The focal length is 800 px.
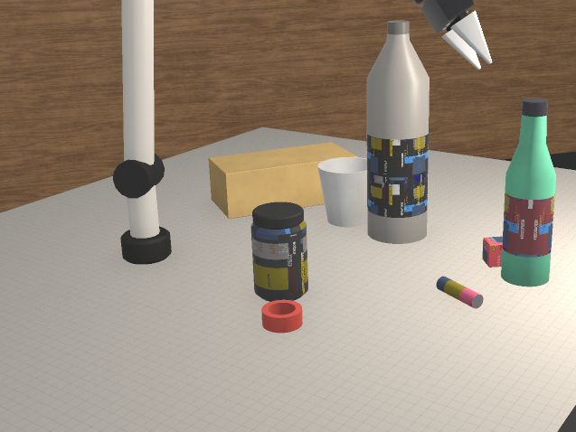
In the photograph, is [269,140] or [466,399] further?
[269,140]

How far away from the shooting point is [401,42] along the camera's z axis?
1.084m

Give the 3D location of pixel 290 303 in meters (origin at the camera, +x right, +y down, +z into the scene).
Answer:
(0.003, 0.102, 0.939)

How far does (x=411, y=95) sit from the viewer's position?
108.3cm

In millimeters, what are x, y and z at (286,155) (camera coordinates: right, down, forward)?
(-3, -101, 1345)

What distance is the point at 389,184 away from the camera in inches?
44.35

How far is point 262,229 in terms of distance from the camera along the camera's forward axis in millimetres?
958

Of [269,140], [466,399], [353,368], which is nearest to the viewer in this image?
[466,399]

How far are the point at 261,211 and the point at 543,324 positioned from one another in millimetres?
352

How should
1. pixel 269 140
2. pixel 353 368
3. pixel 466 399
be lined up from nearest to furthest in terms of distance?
pixel 466 399 < pixel 353 368 < pixel 269 140

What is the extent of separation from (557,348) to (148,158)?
0.573 metres

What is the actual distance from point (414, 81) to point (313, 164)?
0.278 metres

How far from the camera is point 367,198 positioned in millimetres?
1175

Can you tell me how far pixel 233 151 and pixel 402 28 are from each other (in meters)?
0.671

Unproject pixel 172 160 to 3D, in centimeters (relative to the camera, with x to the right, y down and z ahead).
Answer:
(-23.6, -11.4, 163.2)

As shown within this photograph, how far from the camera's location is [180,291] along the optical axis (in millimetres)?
1028

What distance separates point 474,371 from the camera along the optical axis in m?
0.815

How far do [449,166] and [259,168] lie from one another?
1.399 ft

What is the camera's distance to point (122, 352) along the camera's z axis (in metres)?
0.883

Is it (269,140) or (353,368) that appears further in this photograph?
(269,140)

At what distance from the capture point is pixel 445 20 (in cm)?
91.9

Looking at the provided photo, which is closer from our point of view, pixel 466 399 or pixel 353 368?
pixel 466 399

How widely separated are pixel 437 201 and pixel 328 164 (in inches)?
7.98
